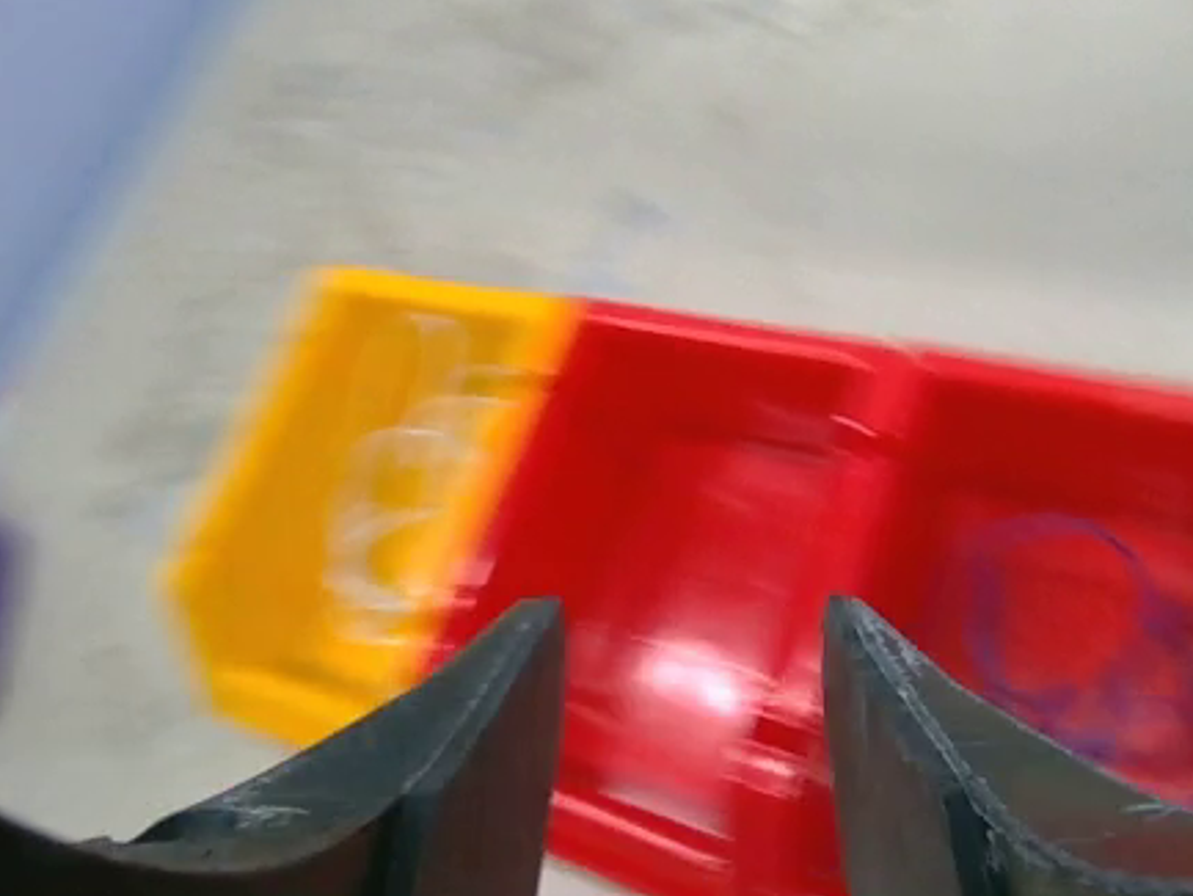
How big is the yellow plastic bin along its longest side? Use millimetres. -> 186
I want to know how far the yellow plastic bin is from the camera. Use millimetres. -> 448
